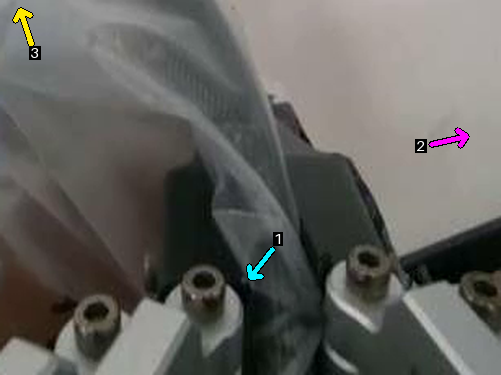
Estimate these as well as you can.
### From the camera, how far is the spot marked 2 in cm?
55.7

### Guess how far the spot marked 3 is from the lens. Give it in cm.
12.0

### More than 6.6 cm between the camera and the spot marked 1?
yes

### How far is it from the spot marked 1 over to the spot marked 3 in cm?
7.4

